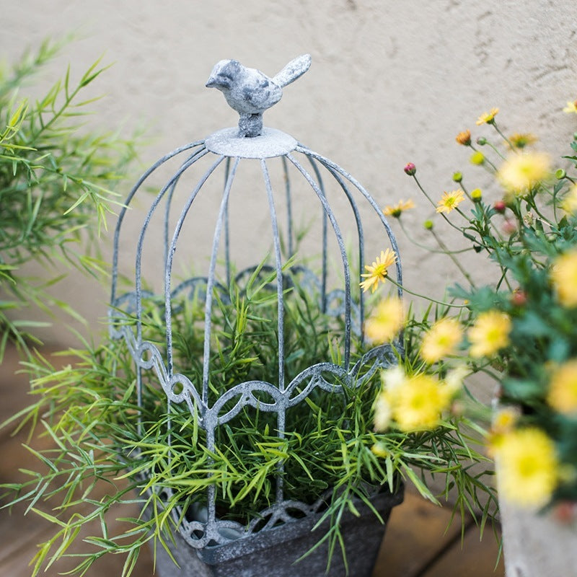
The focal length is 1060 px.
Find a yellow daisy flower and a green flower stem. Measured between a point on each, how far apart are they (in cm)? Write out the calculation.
Yellow daisy flower: at (526, 467), depth ≈ 42.9 cm
Green flower stem: at (428, 298), depth ≈ 58.9 cm
Gap across the image ≈ 6.9 cm
Depth gap = 58.9 − 42.9 = 16.0 cm
Straight-line distance = √(gap across the image² + depth gap²) = √(6.9² + 16.0²) = 17.4 cm
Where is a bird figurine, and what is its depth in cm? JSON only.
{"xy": [254, 89], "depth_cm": 58.8}
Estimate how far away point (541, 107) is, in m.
0.678
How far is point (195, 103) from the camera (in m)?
0.881
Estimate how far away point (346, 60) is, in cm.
77.3
